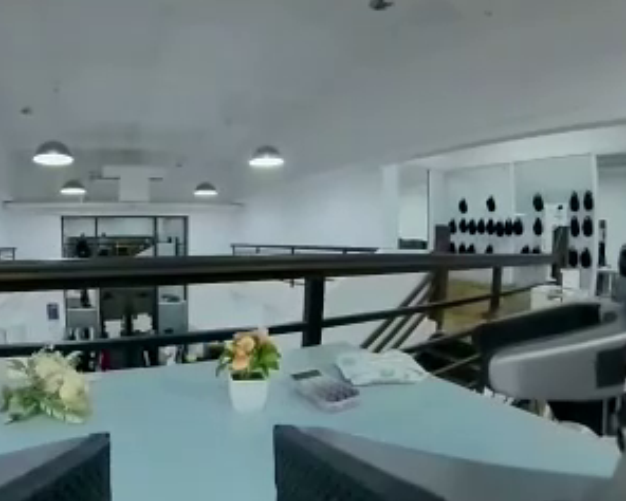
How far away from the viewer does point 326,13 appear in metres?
3.070

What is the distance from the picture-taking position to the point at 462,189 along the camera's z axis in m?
5.357

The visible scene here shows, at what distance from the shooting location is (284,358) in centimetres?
82.2

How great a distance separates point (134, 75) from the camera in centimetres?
338.7

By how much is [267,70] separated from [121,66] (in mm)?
1858

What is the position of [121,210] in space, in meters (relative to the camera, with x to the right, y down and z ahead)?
(-3.831, -0.900, 5.712)

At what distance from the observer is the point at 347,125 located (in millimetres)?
4481

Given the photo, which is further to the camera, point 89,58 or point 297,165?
point 297,165

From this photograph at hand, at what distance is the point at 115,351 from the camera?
77.0cm

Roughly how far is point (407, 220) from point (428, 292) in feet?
6.089

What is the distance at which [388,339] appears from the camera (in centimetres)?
345.5

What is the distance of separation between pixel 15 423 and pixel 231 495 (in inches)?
14.64

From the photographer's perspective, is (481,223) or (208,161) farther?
(208,161)

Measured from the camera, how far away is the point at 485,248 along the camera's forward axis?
5.164 m

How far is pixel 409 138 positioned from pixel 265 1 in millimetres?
2220

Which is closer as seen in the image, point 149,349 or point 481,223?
point 149,349

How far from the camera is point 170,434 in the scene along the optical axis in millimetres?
416

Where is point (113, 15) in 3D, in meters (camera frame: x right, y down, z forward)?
(-1.755, -2.447, 2.376)

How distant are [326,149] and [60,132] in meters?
4.257

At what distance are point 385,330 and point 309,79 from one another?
3287 millimetres

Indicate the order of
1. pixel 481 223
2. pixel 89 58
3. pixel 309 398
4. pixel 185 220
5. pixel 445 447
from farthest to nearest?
pixel 185 220, pixel 481 223, pixel 89 58, pixel 309 398, pixel 445 447

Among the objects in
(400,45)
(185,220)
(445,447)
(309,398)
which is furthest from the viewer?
(185,220)

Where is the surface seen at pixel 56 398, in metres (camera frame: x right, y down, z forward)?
(-0.392, 0.244, 0.363)
